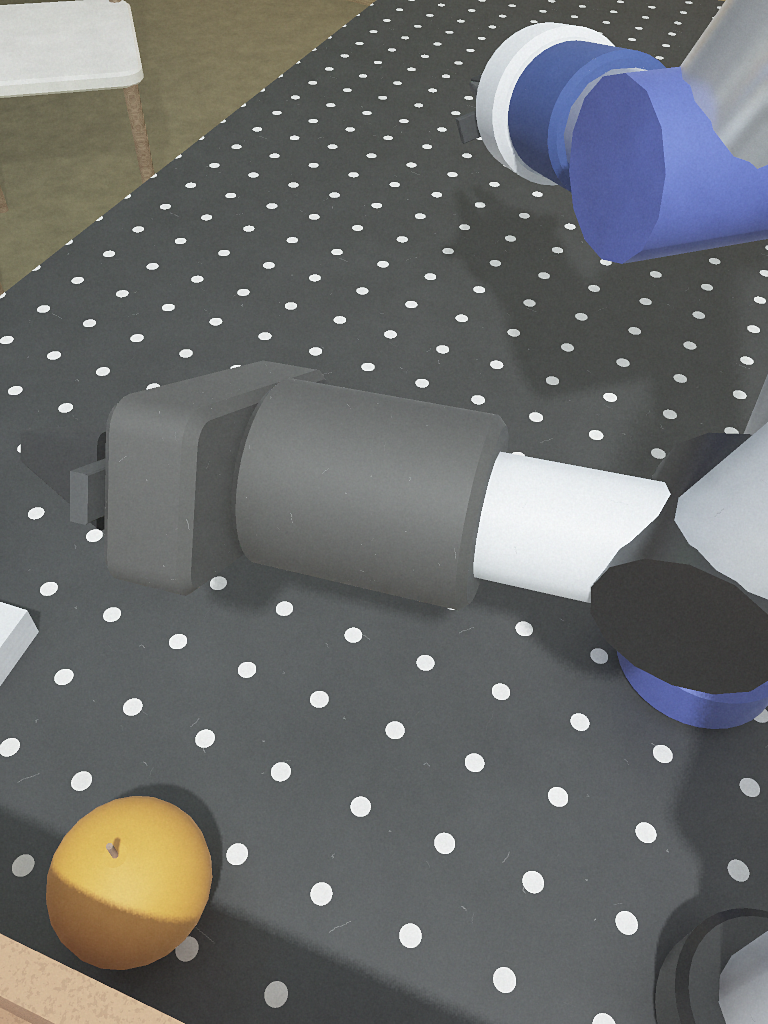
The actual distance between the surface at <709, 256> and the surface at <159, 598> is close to 546 millimeters.
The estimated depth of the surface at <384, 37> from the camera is 1009 millimeters.
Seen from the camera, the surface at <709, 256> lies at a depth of 709 millimeters.
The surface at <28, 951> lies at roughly 238 millimeters from the camera.
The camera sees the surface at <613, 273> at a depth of 687 millimeters.
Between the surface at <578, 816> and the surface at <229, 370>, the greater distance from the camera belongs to the surface at <578, 816>.
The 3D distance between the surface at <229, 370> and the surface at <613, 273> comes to 485 millimeters.
